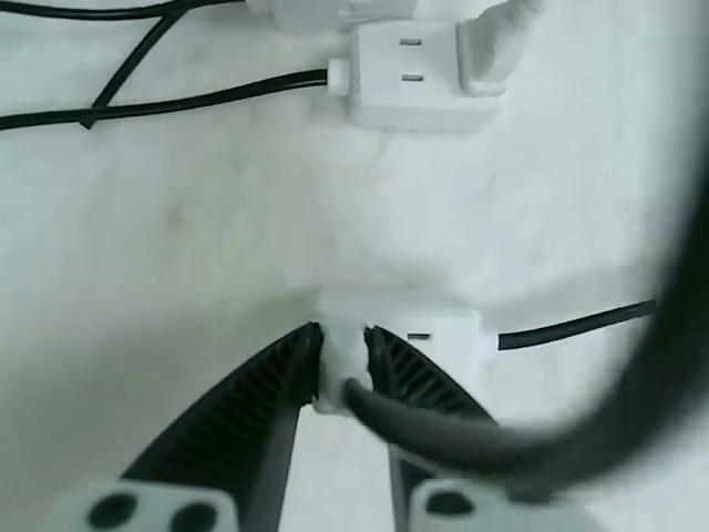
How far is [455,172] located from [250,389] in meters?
0.094

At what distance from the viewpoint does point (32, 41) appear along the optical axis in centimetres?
15.5

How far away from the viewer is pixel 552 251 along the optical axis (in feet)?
0.533

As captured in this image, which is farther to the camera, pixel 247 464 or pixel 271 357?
pixel 271 357

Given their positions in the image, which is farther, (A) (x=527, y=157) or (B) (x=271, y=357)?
(A) (x=527, y=157)

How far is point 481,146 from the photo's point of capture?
0.524ft

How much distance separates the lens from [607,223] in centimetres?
16.3

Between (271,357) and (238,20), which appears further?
(238,20)

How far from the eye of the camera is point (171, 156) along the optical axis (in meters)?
0.158

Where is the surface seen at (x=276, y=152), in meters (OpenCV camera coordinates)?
(-0.023, -0.033, 0.159)

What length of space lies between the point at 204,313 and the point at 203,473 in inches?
3.17

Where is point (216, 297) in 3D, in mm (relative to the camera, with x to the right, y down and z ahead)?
(-41, 12, 158)

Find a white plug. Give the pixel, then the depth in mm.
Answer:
[343,357], 125 mm

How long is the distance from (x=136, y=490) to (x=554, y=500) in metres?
0.062

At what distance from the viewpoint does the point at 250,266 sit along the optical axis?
15.9cm

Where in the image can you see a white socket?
(404, 72)

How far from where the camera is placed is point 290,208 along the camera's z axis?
0.523 feet

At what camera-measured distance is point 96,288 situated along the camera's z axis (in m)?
0.156

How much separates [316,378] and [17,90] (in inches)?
5.01
